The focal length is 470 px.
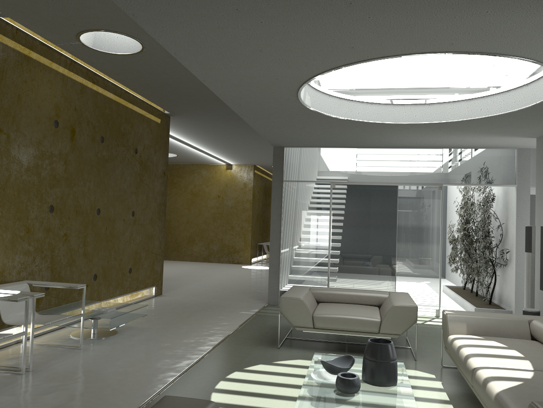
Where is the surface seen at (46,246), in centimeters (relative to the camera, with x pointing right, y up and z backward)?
(-260, -49, -543)

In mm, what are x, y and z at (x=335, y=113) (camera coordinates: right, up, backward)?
(773, 1087, -5686)

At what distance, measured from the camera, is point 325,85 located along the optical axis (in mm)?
5397

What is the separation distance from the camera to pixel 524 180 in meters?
7.35

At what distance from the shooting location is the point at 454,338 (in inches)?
166

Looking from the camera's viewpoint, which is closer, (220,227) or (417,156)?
(417,156)

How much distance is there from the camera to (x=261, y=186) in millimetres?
16766

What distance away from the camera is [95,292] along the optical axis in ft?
21.2

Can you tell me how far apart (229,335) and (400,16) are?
4.12 meters

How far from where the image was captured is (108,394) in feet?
12.0

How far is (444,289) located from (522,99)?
6100 millimetres

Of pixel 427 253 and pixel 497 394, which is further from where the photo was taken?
pixel 427 253

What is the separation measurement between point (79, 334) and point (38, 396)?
195 cm

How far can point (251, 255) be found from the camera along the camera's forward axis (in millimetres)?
15611

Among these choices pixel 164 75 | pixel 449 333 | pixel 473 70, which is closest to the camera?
pixel 449 333

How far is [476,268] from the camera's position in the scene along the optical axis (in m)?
8.04

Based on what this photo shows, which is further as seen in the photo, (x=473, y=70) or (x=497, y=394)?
(x=473, y=70)

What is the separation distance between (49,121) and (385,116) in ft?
13.2

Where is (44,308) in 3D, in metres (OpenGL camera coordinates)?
(-2.62, -1.21, -5.42)

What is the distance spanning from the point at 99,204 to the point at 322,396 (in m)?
4.44

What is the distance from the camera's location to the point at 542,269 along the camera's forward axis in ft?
18.4

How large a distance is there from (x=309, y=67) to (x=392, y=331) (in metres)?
2.85

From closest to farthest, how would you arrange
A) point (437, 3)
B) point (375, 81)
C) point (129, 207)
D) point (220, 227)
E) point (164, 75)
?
point (437, 3) < point (375, 81) < point (164, 75) < point (129, 207) < point (220, 227)
